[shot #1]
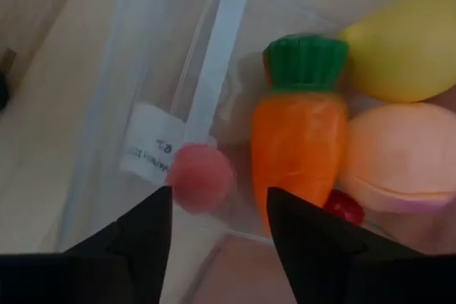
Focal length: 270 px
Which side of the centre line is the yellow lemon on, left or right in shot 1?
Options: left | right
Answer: right
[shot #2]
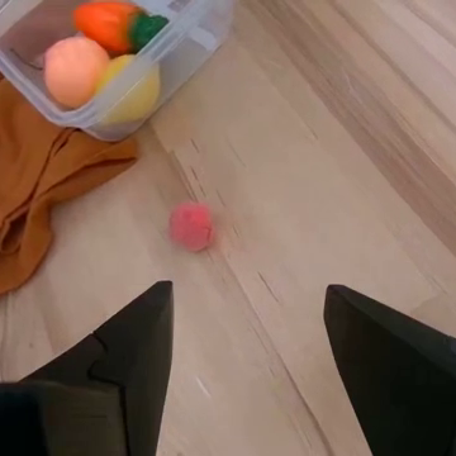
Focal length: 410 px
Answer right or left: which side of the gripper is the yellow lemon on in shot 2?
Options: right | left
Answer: left
